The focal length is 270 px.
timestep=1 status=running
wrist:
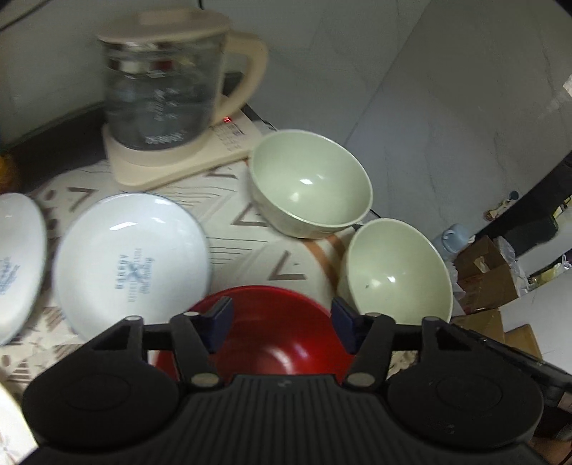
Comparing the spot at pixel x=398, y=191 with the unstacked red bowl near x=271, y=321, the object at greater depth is the spot at pixel x=398, y=191.
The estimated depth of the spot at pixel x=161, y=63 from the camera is 19.3 centimetres.
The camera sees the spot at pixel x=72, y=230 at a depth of 22.4 centimetres.
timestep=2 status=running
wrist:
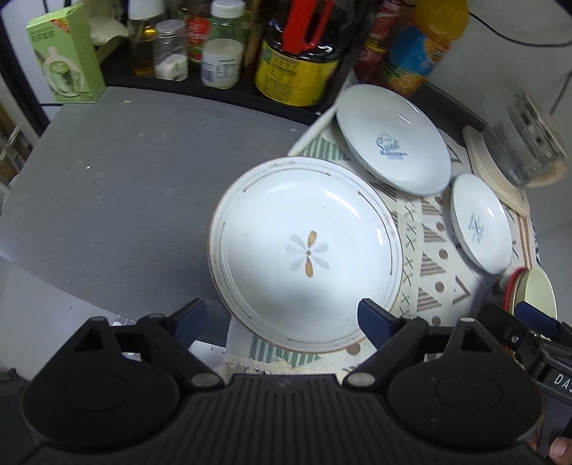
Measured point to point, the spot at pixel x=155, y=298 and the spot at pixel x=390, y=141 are 38.6 centimetres apart.
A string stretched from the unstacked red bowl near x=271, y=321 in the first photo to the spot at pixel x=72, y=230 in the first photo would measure 23.4 centimetres.
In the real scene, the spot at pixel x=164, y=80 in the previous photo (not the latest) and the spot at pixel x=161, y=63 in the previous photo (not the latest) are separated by 2.0 centimetres, point to point.
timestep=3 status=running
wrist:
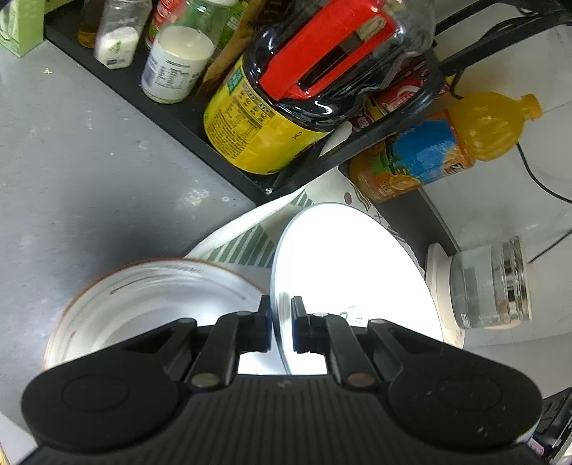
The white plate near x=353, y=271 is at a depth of 21.1 centimetres.
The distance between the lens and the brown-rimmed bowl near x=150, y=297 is 16.4 centimetres.
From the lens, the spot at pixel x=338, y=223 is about 20.0 centimetres away.
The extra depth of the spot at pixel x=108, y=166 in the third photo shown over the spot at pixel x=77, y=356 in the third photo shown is 6.1 centimetres.
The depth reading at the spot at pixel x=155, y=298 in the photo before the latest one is 24.1 centimetres.
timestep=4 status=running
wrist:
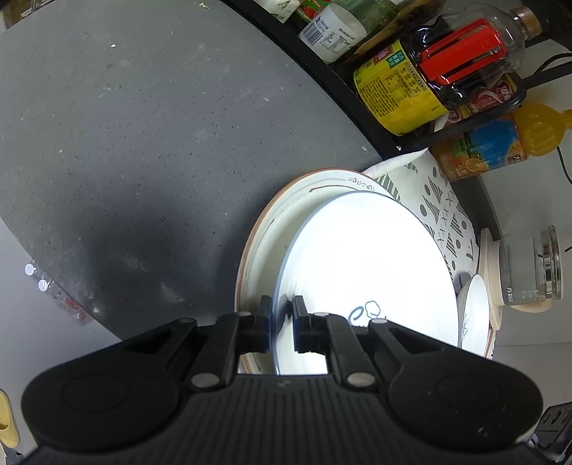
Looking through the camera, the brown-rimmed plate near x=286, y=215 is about 16.2 centimetres away.
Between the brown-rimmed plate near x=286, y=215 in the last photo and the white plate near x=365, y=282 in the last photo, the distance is 9.1 centimetres.
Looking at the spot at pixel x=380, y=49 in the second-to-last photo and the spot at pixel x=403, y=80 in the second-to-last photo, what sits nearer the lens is the spot at pixel x=380, y=49 in the second-to-last photo.
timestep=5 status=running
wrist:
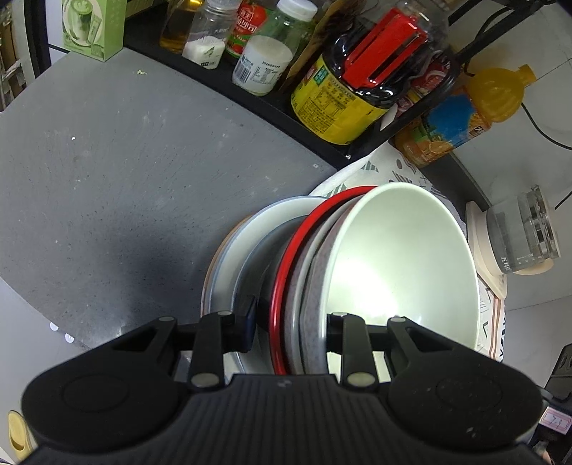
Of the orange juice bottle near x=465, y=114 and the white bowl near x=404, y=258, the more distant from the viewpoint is the orange juice bottle.
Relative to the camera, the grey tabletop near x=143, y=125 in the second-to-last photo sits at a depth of 15.8 centimetres.
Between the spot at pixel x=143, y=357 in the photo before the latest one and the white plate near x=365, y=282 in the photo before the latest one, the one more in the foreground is the spot at pixel x=143, y=357 in the photo before the latest one.
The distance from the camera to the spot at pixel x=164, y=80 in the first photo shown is 20.9 centimetres.
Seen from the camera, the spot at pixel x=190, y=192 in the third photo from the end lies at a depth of 22.6 centimetres.
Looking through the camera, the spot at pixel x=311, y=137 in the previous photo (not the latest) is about 23.9 centimetres away.
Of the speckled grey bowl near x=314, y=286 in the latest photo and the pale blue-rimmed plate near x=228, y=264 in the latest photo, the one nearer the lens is the speckled grey bowl.
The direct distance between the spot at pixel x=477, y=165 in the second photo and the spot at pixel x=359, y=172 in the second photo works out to 27.8 centimetres.
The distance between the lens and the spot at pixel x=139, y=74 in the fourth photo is 15.8 centimetres.
